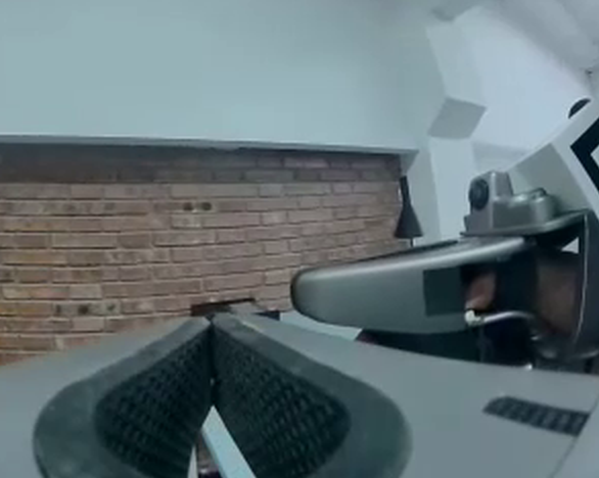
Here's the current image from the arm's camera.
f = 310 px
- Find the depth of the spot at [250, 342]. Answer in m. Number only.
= 0.100
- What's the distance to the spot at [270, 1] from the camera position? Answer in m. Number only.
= 1.104
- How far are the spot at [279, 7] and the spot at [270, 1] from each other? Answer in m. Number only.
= 0.046
